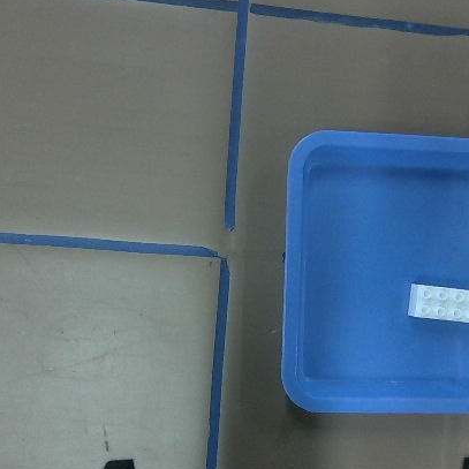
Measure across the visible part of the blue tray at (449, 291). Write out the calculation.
Actual size ~ 26.4 cm
Endpoints: (445, 411), (455, 138)
Size in pixels = sqrt((455 - 445)**2 + (411 - 138)**2) = 273 px
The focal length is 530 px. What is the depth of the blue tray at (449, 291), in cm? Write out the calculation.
Depth = focal length * actual size / size in pixels = 530 * 26.4 / 273 = 51.3 cm
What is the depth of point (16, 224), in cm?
50.6
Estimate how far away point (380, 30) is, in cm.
53.5
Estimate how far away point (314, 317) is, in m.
0.535
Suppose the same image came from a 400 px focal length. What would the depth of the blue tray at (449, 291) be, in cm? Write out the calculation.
Depth = focal length * actual size / size in pixels = 400 * 26.4 / 273 = 38.7 cm
